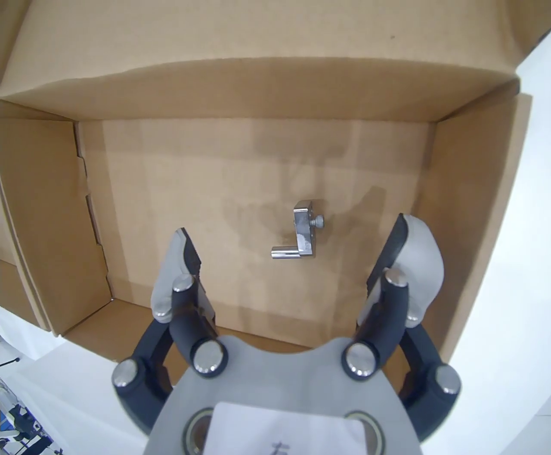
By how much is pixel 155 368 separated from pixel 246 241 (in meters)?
0.112

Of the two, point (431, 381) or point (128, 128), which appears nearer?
point (431, 381)

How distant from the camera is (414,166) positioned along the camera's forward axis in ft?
0.448

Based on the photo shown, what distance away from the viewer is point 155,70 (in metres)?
0.096

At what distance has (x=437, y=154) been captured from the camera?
0.418ft

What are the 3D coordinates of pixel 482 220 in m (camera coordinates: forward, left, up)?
(0.087, -0.086, -0.003)

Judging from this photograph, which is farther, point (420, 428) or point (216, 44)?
point (216, 44)

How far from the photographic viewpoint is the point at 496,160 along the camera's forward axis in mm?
82

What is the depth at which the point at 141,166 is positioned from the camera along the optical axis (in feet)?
0.585

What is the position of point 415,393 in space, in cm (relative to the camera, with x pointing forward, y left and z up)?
(6.6, -4.5, -6.1)

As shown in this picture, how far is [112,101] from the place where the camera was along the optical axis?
13.1cm

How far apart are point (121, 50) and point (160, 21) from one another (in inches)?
1.00

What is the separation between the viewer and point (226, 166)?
0.163 m

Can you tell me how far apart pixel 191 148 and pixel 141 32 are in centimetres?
8.2

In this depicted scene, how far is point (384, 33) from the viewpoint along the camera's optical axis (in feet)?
0.236

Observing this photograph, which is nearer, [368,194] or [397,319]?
[397,319]

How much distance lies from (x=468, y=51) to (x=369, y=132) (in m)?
0.070

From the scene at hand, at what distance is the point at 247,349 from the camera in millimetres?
61

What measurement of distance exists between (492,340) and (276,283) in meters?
0.186

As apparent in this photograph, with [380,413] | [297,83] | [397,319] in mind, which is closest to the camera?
[380,413]

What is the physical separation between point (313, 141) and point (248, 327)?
7.12 inches

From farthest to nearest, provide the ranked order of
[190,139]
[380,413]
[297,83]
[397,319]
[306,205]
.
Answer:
[190,139] → [306,205] → [297,83] → [397,319] → [380,413]

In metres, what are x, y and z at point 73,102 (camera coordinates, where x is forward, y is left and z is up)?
(0.135, 0.152, 0.081)
